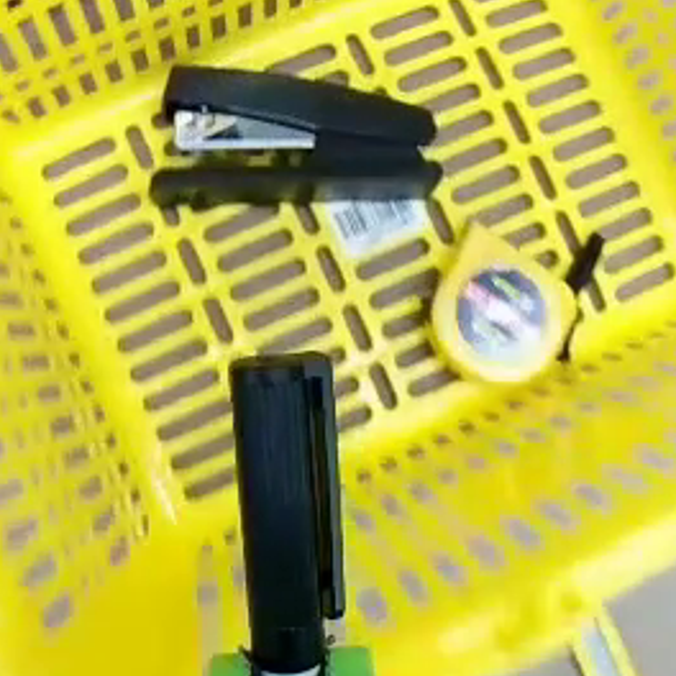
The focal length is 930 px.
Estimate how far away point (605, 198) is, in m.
0.398
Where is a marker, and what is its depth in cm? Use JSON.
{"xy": [280, 395], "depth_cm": 12.9}
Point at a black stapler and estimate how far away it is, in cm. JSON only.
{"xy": [339, 142], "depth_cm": 36.5}
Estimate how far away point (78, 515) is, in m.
0.300
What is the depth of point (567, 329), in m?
0.375
